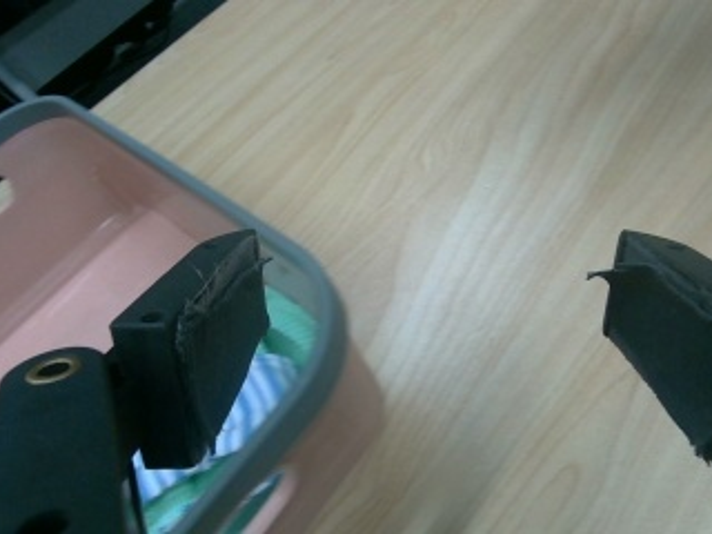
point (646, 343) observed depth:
8.9 centimeters
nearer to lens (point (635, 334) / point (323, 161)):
point (635, 334)
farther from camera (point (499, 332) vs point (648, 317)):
point (499, 332)
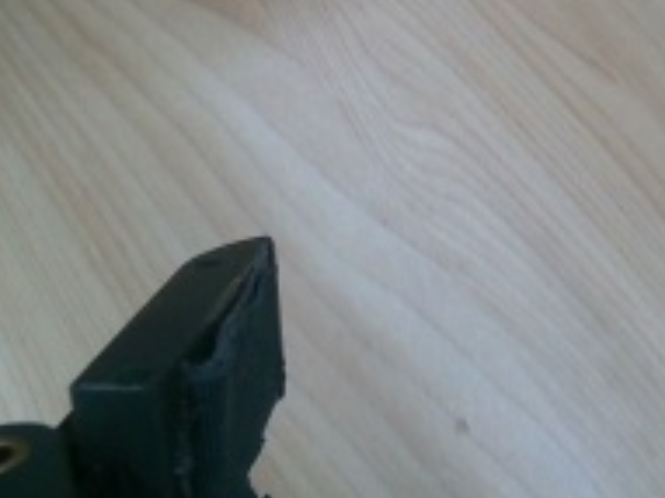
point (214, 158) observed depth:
22.7 centimeters
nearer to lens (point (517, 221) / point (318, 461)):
point (318, 461)
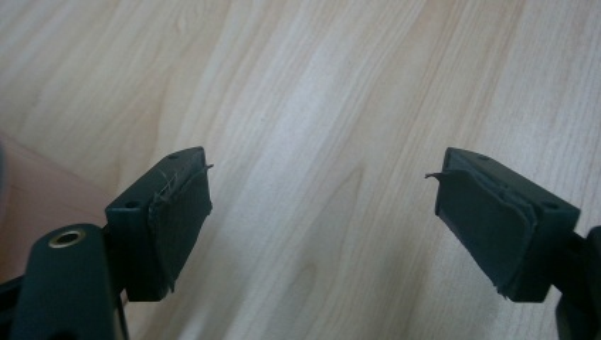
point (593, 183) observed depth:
11.8 centimeters
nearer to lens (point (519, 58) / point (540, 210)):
point (540, 210)
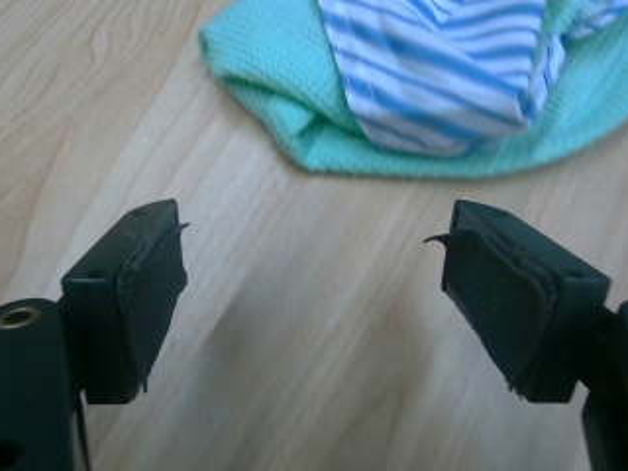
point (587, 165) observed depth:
14.0 centimeters
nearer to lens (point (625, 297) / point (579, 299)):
point (579, 299)
